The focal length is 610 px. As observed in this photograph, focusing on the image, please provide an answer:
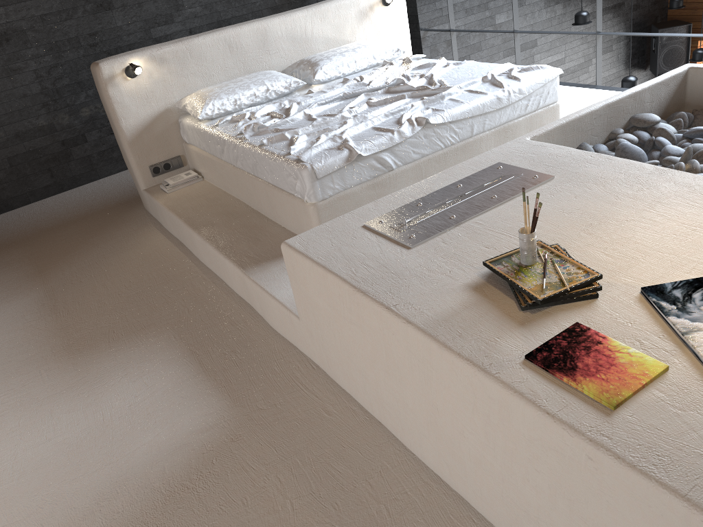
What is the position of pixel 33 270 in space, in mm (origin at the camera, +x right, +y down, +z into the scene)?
(-2119, 56, 4053)

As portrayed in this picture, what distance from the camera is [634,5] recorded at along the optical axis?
8.72m

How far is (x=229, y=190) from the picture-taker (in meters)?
4.01

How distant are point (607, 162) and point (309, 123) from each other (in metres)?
1.78

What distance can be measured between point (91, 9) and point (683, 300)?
17.3 feet

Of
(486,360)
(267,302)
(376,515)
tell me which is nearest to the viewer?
(486,360)

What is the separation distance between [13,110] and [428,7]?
4.41m

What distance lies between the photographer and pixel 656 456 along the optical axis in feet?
3.82

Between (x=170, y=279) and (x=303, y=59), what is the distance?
2092 millimetres

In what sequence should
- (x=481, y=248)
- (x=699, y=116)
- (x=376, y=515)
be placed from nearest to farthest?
(x=376, y=515), (x=481, y=248), (x=699, y=116)

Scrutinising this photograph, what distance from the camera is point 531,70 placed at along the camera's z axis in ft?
12.0

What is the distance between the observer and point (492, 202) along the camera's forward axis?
7.44 ft

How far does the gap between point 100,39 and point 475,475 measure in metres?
5.09

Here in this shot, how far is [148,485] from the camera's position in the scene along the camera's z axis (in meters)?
2.15

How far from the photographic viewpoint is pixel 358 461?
6.77 feet

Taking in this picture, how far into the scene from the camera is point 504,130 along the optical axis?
3513 mm

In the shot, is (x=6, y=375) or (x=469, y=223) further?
(x=6, y=375)

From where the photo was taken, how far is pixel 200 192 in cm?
416

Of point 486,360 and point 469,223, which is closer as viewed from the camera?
point 486,360

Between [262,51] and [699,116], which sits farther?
[262,51]

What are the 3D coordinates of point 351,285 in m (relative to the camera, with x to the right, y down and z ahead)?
(0.00, 0.08, 1.95)

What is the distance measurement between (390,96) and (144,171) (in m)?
1.90

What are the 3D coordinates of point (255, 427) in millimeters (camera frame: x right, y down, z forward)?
(-365, 628, 2306)
